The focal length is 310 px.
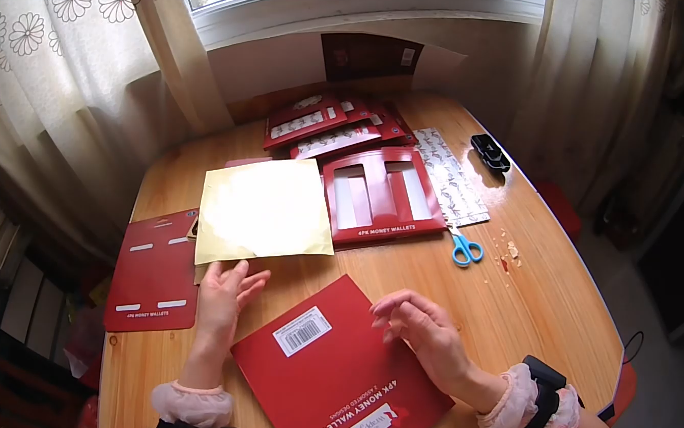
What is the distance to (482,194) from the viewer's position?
0.549m

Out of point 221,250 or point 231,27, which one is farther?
point 231,27

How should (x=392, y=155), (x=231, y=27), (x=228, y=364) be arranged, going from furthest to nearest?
(x=392, y=155) → (x=231, y=27) → (x=228, y=364)

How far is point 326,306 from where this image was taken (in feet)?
1.337

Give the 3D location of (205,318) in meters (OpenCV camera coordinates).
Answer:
(-0.162, 0.125, 0.334)

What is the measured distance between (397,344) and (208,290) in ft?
0.813

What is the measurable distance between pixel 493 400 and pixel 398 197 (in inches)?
14.28

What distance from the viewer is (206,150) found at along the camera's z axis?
72.5cm

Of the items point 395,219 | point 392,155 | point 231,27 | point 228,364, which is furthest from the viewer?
point 392,155

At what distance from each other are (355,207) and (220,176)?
0.253 m

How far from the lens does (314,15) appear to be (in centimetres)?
65.5

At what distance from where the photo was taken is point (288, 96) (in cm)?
75.4

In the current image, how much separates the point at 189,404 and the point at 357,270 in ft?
0.989

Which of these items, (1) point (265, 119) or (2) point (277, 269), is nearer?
(2) point (277, 269)

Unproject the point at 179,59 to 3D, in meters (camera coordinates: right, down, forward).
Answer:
(-0.350, -0.350, 0.565)

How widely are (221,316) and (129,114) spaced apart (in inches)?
24.12

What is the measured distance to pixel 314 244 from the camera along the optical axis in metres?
0.468

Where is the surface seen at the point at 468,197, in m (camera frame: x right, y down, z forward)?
(0.234, -0.032, 0.546)

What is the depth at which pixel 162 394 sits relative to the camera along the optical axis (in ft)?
0.889

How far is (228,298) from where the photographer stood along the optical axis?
1.163ft

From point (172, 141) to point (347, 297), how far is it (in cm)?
66.7

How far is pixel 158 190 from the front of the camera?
632 mm

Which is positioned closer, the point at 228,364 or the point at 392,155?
the point at 228,364
